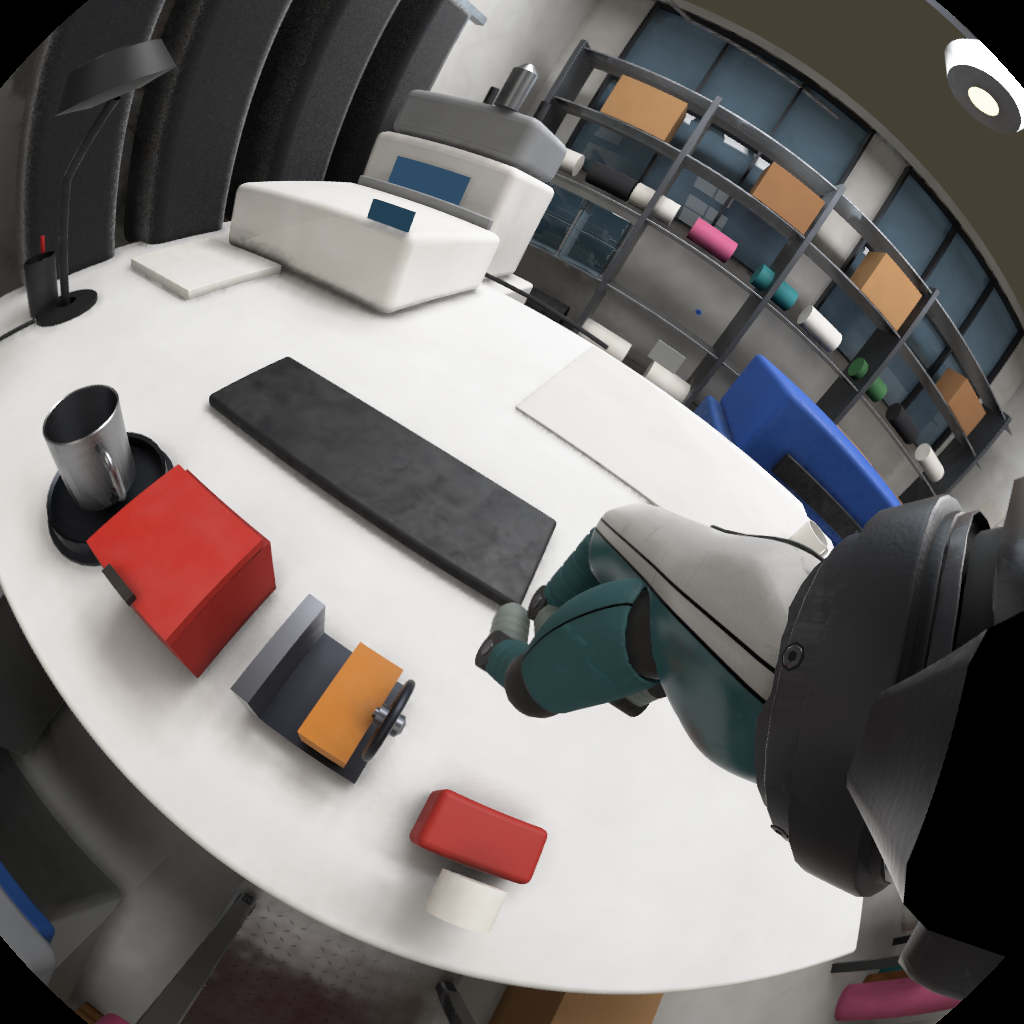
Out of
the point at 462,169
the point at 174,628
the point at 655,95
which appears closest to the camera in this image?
the point at 174,628

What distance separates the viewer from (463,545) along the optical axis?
1.625ft

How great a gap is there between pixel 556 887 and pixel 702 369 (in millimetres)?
3702

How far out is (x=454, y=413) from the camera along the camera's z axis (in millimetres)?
708

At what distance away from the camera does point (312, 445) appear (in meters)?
0.491

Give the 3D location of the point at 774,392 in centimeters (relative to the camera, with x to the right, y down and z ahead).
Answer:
(122.7, -55.9, 153.8)

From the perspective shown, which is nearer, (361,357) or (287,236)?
(361,357)

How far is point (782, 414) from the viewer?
4.747 feet

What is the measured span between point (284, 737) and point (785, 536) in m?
1.292

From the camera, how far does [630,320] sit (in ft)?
11.988

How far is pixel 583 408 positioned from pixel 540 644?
888mm

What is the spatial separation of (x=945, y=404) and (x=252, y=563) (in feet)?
15.392

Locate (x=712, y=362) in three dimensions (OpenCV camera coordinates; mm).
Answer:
(1704, -1271, 2952)

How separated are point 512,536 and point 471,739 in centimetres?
27.0

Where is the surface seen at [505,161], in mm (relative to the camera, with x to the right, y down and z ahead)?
(-24, -1301, 1087)

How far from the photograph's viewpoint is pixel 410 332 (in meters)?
0.854

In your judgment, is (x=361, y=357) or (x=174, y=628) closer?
(x=174, y=628)

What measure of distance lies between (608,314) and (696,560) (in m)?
4.267

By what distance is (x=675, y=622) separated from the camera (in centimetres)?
6.8

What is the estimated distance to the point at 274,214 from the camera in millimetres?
742

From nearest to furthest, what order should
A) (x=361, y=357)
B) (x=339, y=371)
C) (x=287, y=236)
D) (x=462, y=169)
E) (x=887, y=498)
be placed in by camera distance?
(x=339, y=371), (x=361, y=357), (x=287, y=236), (x=462, y=169), (x=887, y=498)

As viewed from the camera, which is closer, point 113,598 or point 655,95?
point 113,598

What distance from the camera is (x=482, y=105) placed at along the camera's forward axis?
3.099 ft
